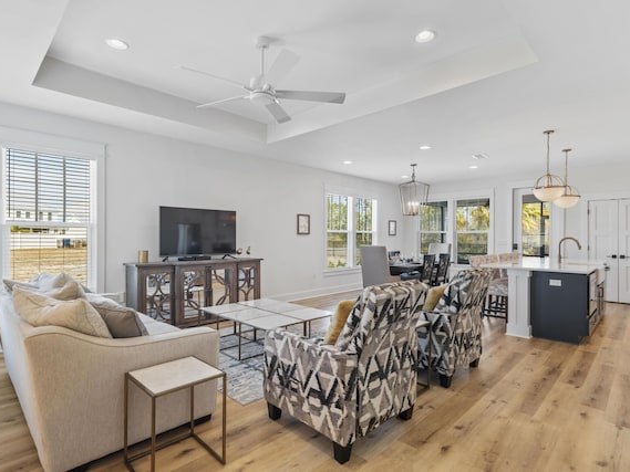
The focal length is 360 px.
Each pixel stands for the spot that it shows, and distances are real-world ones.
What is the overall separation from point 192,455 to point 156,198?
3616 mm

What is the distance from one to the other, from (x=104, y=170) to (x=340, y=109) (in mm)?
2927

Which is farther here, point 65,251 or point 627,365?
point 65,251

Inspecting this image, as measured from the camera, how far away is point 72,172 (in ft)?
13.7

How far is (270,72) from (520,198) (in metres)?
6.90

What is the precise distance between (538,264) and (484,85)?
2801 millimetres

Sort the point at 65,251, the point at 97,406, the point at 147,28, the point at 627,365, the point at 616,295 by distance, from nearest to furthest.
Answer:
the point at 97,406
the point at 147,28
the point at 627,365
the point at 65,251
the point at 616,295

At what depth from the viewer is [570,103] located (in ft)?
12.2

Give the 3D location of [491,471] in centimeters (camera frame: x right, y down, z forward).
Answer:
(93, 124, 191)

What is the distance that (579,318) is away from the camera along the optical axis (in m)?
4.12

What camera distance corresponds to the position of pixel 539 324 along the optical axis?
172 inches

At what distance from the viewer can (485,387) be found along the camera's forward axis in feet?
9.70

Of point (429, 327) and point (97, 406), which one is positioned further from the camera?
point (429, 327)

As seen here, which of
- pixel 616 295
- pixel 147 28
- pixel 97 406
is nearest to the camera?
pixel 97 406

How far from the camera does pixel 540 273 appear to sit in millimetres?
4377

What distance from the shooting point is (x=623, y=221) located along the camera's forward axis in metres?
6.64

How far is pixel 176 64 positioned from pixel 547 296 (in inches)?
188

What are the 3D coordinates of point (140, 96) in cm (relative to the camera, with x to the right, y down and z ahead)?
(-190, -151, 391)

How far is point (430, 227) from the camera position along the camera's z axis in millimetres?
9312

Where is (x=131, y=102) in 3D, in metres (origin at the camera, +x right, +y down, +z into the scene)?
(-1.96, -1.43, 3.84)

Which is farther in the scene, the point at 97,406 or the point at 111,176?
the point at 111,176

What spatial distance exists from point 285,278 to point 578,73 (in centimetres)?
495

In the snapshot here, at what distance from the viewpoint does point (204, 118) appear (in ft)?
14.7
